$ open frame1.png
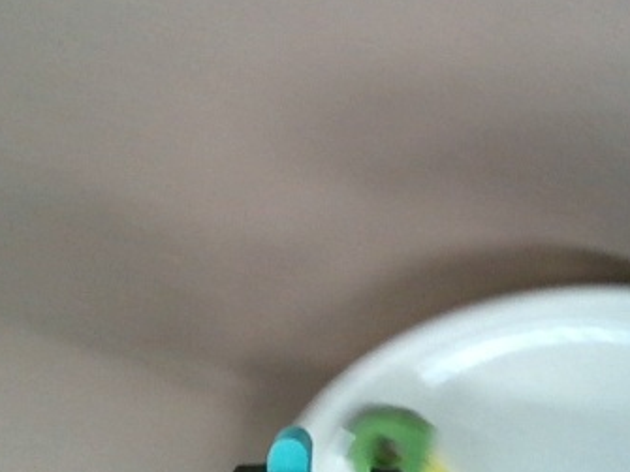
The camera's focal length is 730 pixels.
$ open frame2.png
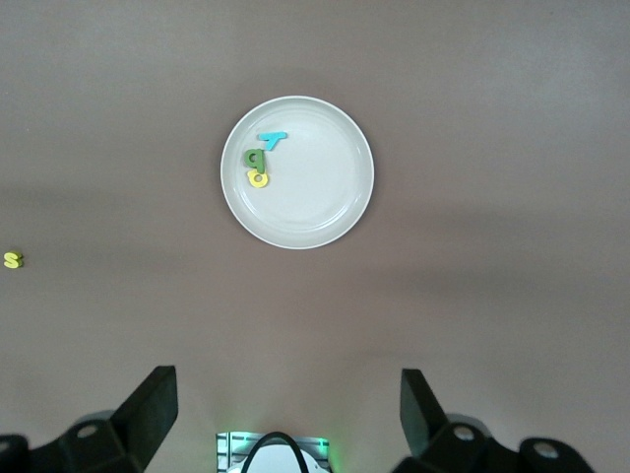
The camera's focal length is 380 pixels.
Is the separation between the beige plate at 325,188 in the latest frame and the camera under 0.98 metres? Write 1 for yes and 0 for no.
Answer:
1
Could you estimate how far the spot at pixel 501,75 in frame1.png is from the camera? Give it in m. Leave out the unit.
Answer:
0.184
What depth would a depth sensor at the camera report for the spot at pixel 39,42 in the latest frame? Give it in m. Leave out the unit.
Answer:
0.464
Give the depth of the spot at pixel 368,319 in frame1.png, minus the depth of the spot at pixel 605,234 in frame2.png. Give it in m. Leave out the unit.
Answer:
-0.323
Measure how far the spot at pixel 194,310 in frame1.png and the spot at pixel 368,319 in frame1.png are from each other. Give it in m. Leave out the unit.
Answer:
0.053
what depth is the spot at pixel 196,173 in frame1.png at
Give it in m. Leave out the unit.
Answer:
0.207
